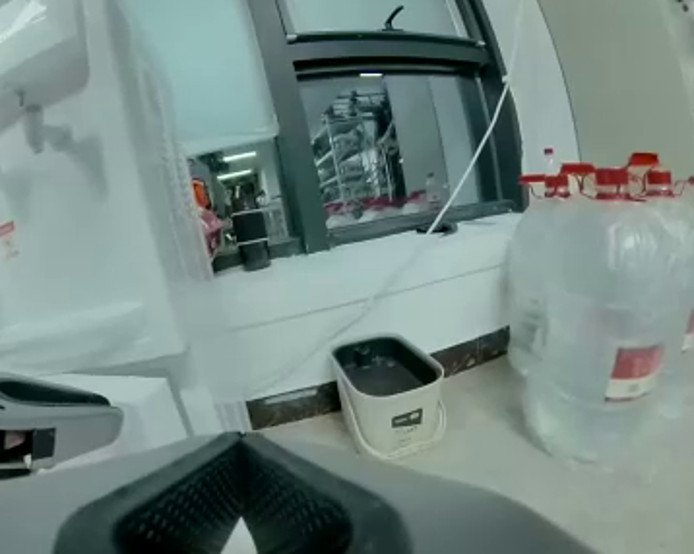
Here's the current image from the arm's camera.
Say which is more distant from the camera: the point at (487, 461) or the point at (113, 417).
The point at (487, 461).
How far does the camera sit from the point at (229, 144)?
0.829 metres.
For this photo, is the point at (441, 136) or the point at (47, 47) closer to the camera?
The point at (47, 47).
